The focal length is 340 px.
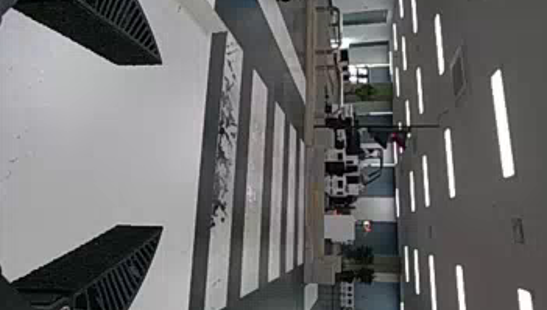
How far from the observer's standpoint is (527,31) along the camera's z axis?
3.235 metres

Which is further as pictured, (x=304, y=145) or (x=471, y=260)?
(x=304, y=145)

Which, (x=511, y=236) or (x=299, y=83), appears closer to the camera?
(x=511, y=236)

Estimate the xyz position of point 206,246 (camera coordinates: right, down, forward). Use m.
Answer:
(-0.477, 0.654, 2.442)

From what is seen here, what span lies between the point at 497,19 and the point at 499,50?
398 millimetres

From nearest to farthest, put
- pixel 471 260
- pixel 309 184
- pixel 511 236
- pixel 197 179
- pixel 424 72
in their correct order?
pixel 197 179, pixel 511 236, pixel 471 260, pixel 309 184, pixel 424 72

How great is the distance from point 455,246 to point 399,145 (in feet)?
6.703

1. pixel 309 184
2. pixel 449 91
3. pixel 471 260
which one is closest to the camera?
pixel 471 260

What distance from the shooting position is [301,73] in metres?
6.462

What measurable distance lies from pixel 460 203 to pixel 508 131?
216.7 centimetres

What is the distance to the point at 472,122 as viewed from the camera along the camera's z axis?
4855 mm

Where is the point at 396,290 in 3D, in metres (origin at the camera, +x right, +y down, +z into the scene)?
(5.024, 5.531, 13.848)

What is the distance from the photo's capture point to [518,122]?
3476 millimetres

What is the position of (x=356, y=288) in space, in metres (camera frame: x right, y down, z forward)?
(3.446, 5.586, 14.203)

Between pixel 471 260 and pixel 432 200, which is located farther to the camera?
pixel 432 200

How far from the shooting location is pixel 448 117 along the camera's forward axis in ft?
20.222

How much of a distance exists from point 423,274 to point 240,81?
8248mm

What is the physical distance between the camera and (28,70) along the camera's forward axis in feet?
1.131

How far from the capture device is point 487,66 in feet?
14.022

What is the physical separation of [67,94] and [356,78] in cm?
1340.9

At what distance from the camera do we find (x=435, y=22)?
22.309 feet

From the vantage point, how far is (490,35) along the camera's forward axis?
163.03 inches

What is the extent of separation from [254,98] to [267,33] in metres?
1.022
